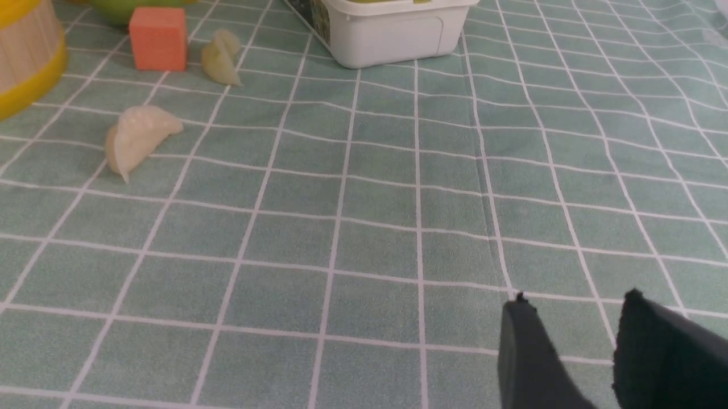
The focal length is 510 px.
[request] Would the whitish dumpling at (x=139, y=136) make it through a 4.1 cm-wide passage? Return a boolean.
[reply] true
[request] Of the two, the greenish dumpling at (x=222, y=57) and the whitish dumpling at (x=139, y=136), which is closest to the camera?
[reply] The whitish dumpling, by the look of it.
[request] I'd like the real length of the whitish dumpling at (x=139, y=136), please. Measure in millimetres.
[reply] About 49 mm.
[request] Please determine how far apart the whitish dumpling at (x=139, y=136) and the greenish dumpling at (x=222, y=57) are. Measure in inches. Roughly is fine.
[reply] ~4 in
